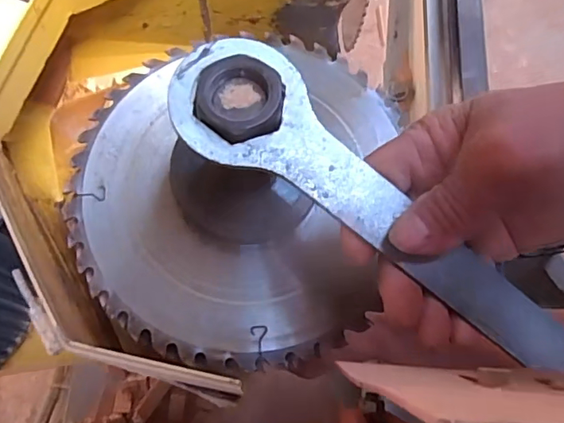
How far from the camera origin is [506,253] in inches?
10.49

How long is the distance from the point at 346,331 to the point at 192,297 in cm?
10.0

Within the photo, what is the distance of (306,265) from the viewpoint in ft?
1.127

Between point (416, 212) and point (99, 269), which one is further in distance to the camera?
point (99, 269)

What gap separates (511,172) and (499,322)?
0.075m

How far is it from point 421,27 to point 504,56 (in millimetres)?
833

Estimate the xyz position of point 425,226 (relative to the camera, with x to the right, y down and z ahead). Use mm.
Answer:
(64, 7, 235)

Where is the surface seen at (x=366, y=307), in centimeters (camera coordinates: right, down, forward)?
(5.4, 6.1, 33.3)

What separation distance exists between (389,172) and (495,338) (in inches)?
3.60

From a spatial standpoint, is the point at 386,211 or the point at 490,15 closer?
the point at 386,211

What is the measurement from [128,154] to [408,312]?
22.4cm

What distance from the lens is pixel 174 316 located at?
0.327m

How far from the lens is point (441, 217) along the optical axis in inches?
9.07

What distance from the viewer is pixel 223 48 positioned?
262 millimetres

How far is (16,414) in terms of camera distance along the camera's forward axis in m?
1.069

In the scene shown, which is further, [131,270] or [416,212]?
[131,270]

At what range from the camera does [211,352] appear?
32.1cm

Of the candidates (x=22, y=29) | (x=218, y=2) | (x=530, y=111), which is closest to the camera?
(x=530, y=111)

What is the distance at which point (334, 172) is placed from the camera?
0.252 meters

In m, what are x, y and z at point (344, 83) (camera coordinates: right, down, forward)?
(0.046, -0.095, 0.386)

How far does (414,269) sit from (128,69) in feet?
1.048

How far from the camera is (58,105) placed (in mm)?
433

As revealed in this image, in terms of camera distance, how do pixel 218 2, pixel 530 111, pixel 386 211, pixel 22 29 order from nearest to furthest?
pixel 530 111 → pixel 386 211 → pixel 22 29 → pixel 218 2
